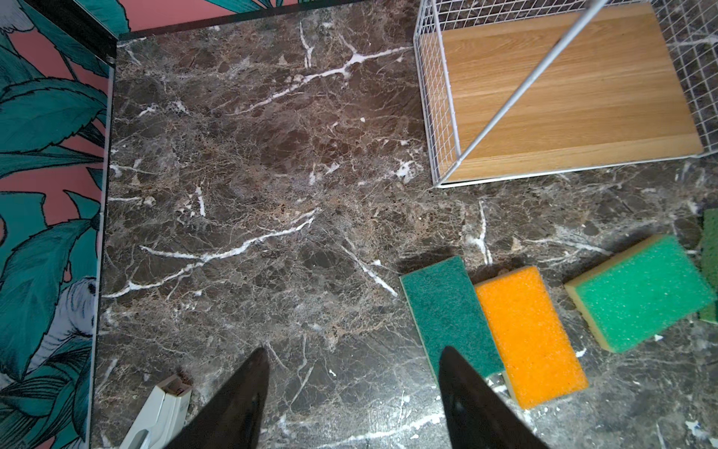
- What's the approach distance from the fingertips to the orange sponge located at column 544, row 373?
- Approximately 96 millimeters.
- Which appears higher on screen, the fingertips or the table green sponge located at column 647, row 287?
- The table green sponge located at column 647, row 287.
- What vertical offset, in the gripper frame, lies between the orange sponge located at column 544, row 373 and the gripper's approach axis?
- Down 157 millimeters.
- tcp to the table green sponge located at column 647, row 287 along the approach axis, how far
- Approximately 135 millimeters.
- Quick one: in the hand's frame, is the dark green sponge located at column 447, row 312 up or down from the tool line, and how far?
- Down 117 millimeters.
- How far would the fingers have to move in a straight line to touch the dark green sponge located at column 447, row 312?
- Approximately 206 millimeters.
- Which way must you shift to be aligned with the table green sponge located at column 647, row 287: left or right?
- Right.
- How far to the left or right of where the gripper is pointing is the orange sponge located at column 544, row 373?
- Right 196 millimeters.
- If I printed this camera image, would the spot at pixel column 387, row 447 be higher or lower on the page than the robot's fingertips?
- Lower.
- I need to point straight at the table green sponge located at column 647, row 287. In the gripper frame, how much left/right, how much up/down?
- Right 306 millimeters, then down 89 millimeters.
